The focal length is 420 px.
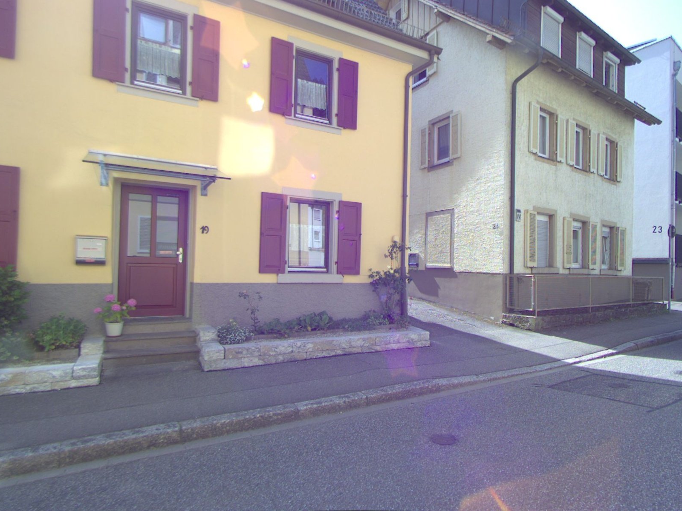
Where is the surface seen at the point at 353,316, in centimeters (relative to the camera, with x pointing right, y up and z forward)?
(25, -113, 811)

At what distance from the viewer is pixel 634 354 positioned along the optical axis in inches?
295

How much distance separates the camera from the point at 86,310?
628 centimetres

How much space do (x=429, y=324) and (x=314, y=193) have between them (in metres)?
3.93

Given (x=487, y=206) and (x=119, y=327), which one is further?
(x=487, y=206)

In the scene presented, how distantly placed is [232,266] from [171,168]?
70.4 inches

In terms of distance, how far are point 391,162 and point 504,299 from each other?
444 cm

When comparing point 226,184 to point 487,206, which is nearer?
point 226,184

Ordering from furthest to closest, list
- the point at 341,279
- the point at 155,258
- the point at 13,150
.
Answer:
the point at 341,279 > the point at 155,258 > the point at 13,150

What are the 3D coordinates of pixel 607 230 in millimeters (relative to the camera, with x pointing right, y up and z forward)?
(9275, 830, 14140)

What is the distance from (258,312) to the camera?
7.51m

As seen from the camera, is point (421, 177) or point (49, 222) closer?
point (49, 222)

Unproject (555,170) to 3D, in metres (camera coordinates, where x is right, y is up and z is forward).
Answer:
(6.19, 2.37, 11.82)

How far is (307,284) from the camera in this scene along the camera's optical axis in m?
7.89

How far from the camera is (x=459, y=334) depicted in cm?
852

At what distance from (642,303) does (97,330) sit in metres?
14.6

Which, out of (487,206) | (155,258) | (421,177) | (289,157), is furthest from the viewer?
(421,177)

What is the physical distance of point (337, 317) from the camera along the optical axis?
8033 mm

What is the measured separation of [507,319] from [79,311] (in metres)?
8.77

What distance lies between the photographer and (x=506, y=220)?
411 inches

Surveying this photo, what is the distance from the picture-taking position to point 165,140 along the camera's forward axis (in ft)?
22.3

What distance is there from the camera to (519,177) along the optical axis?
10803 mm

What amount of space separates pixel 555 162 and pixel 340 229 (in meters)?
7.57
